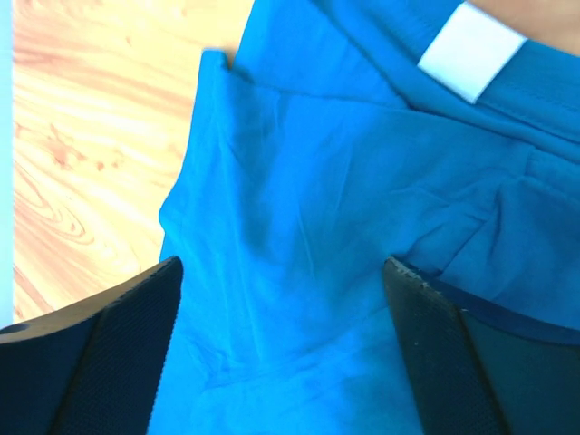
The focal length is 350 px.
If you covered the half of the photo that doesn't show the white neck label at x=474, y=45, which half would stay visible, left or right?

right

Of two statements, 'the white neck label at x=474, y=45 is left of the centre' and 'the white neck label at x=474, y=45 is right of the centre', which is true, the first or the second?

the second

